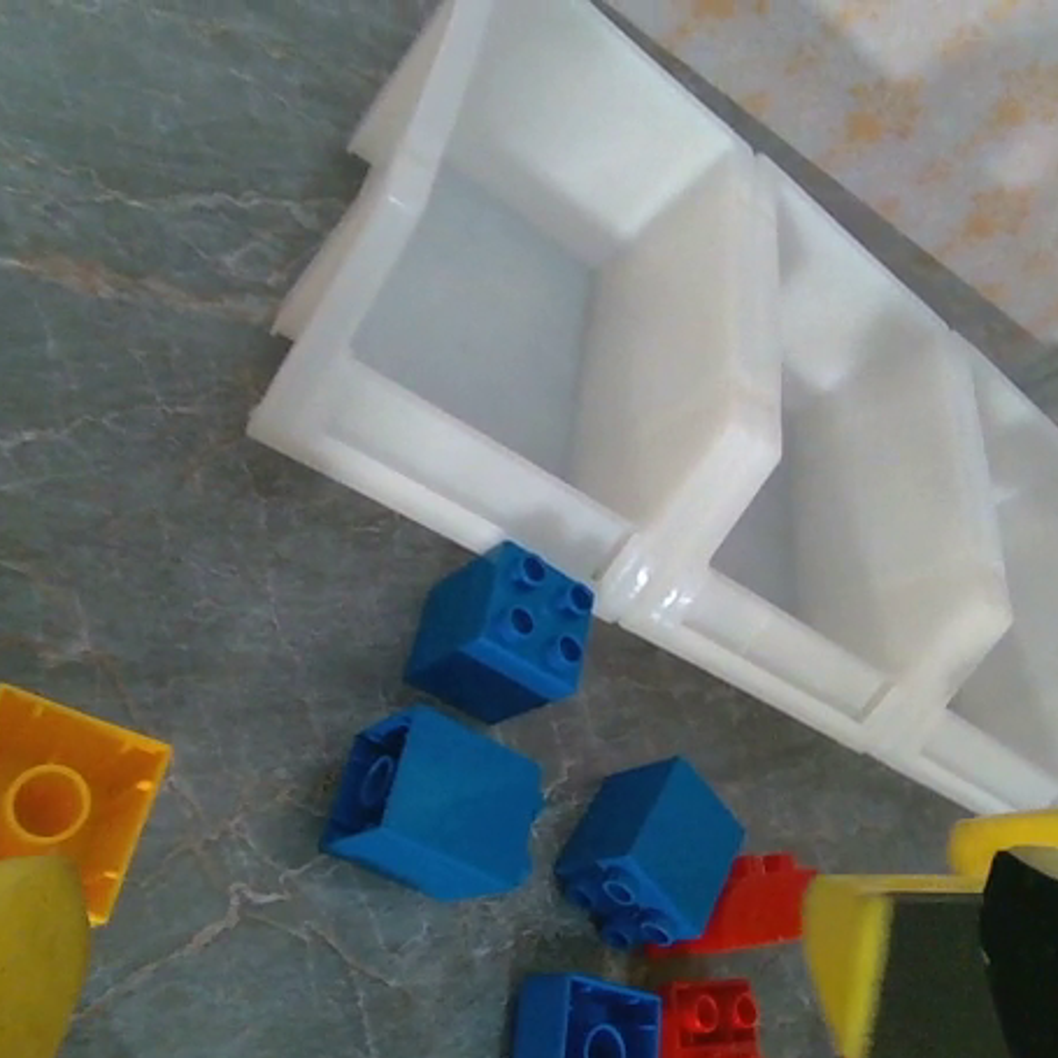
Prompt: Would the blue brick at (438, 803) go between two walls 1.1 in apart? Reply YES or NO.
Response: NO.

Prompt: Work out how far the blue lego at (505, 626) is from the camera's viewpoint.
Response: Somewhere near 8.9 in.

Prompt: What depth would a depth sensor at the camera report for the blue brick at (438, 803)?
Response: About 8.2 in from the camera.

